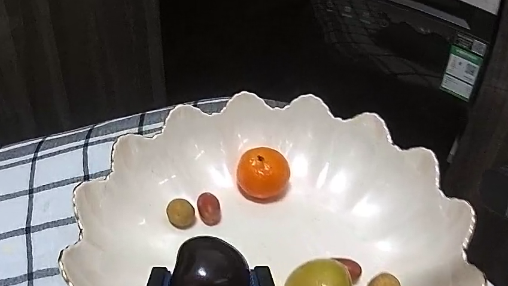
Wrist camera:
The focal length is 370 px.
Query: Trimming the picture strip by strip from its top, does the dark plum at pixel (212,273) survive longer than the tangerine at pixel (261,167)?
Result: yes
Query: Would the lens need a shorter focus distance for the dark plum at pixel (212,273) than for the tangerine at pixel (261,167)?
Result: yes
